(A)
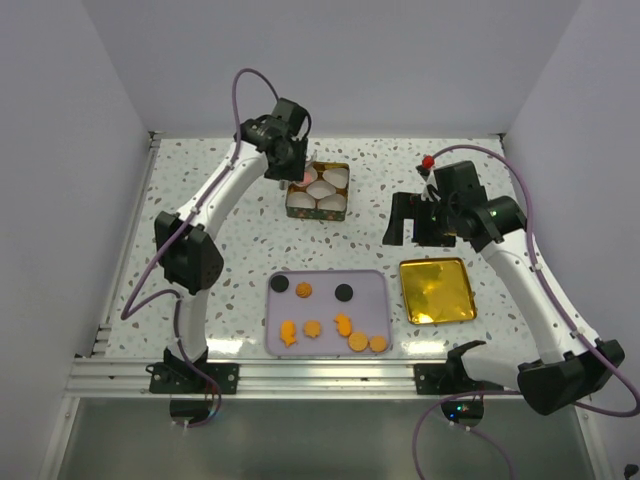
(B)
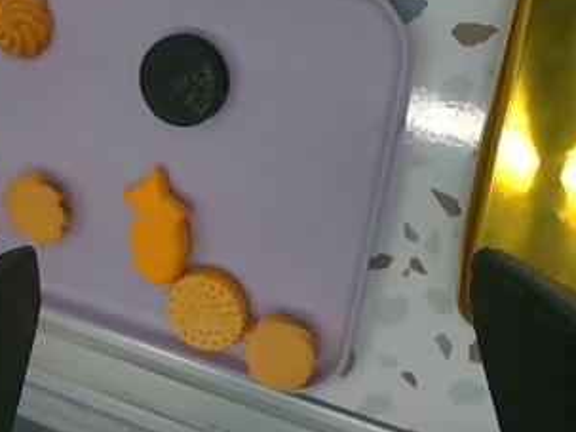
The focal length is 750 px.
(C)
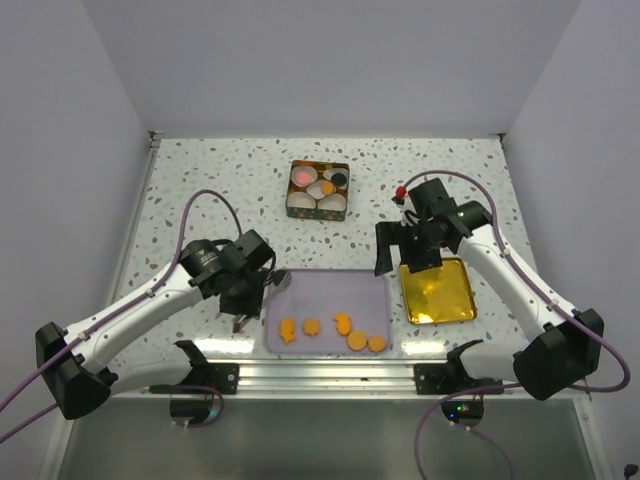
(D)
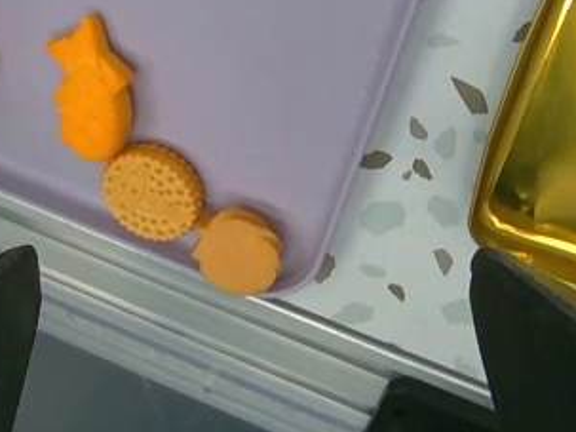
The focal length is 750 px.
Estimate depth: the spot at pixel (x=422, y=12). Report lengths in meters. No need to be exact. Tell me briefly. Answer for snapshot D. Approximately 0.26m.
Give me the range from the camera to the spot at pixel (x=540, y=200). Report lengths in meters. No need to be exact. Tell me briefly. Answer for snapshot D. About 0.29m from the camera.
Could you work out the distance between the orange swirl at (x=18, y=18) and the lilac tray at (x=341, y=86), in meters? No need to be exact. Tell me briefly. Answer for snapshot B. That's roughly 0.18m.
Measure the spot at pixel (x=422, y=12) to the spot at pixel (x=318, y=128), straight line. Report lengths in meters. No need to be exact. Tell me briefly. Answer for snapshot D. approx 0.06m
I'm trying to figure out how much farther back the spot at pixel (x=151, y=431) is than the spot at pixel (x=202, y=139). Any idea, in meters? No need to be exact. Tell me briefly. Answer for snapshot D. Something like 0.13m.
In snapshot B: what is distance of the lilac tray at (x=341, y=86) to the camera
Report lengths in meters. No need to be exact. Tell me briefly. The depth is 0.36m.
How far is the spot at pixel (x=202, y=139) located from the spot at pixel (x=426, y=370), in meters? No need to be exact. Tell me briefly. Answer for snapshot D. That's roughly 0.15m.
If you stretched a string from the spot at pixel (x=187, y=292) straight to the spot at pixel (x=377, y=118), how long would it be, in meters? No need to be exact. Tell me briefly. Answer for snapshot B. About 0.14m apart.
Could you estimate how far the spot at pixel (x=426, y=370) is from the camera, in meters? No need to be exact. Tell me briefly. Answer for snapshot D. Maybe 0.36m.
